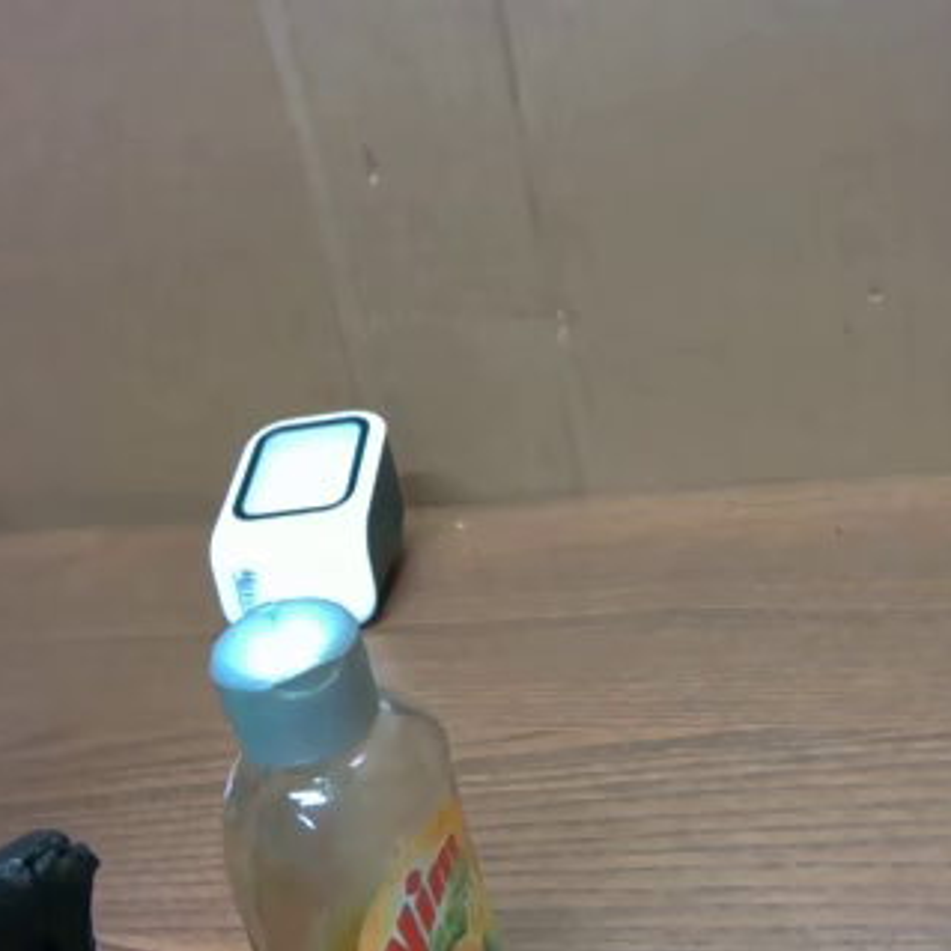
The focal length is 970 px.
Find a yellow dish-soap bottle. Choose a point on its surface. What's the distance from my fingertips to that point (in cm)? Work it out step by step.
Where the fingertips would meet: pixel (594, 888), depth: about 9.5 cm
Yellow dish-soap bottle: pixel (362, 904), depth: about 21.4 cm
Ahead = object depth - fingertip depth = 21.4 - 9.5 = 11.9 cm
Right of the fingertips: about -5.2 cm
Down from the fingertips: about 4.8 cm
Total distance = sqrt(ahead^2 + right^2 + down^2) = sqrt(11.9^2 + (-5.2)^2 + 4.8^2) = 13.8 cm
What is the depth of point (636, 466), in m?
0.646
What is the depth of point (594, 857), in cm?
35.6
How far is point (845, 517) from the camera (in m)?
0.572
